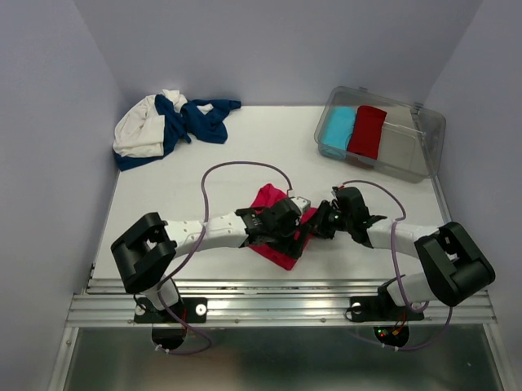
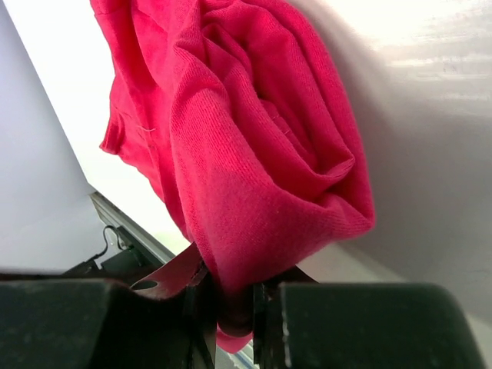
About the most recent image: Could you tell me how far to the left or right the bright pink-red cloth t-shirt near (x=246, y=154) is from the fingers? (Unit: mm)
right: 5 millimeters
